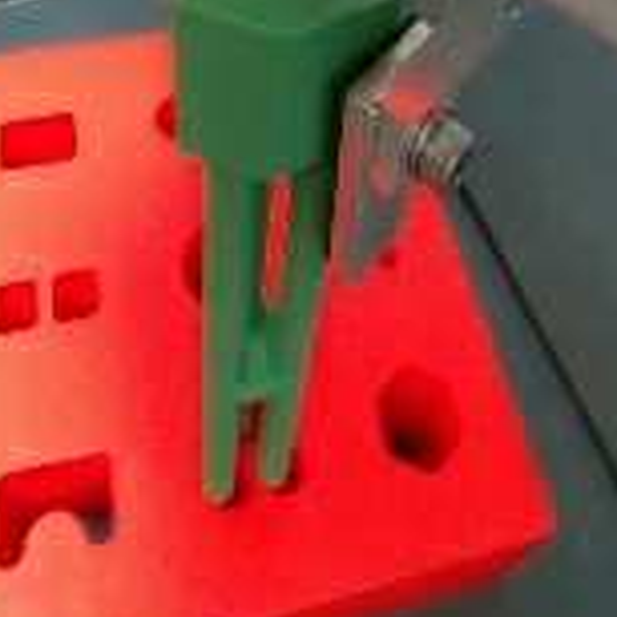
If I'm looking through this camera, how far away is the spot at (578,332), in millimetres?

329 mm

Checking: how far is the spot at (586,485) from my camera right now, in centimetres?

31.3 cm

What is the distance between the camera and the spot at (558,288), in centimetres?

33.7 cm

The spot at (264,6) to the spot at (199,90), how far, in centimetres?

1.7 cm

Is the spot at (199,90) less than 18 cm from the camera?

yes

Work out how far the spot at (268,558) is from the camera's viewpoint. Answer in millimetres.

225 mm

